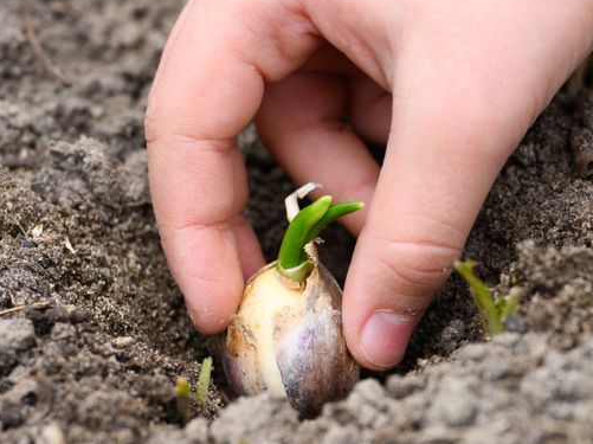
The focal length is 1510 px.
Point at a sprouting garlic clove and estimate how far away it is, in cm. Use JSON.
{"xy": [291, 340], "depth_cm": 26.7}
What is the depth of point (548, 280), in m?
0.24
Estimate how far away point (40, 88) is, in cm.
31.2
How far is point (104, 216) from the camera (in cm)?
28.9
